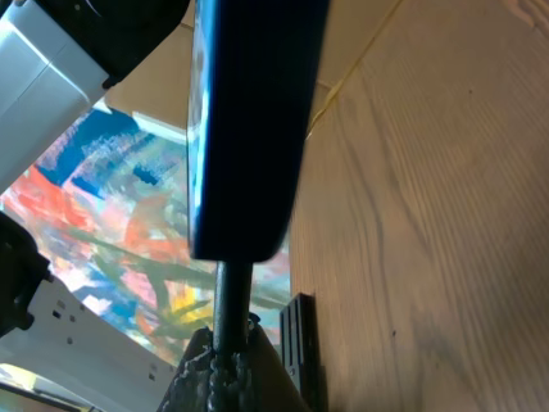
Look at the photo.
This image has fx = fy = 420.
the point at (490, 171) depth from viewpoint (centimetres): 38.9
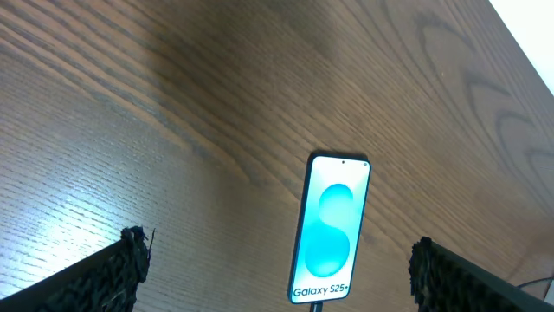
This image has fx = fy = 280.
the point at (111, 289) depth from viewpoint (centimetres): 8.1
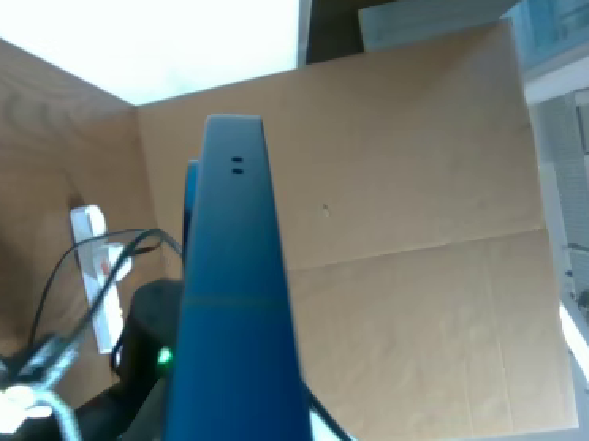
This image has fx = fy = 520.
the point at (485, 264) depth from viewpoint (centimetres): 110.0
